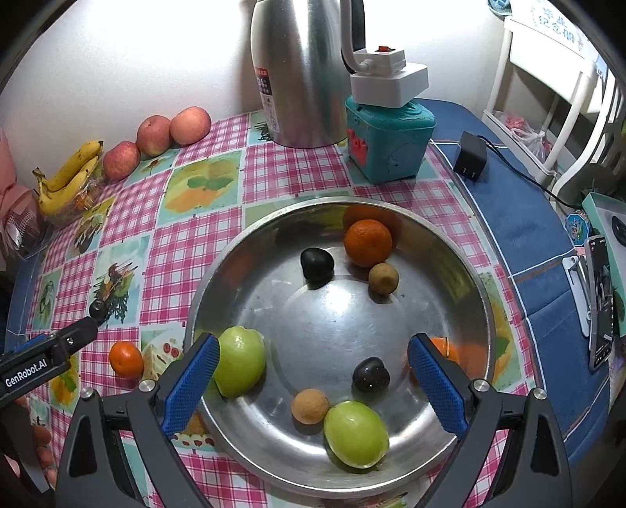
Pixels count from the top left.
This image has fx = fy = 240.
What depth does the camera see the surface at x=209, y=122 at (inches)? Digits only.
13.0

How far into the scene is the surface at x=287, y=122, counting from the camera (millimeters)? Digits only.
267

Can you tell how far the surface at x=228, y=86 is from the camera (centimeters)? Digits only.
31.9

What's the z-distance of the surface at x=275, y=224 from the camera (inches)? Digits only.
7.9

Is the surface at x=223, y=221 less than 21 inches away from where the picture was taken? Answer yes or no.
yes

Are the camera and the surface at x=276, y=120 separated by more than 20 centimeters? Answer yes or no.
yes

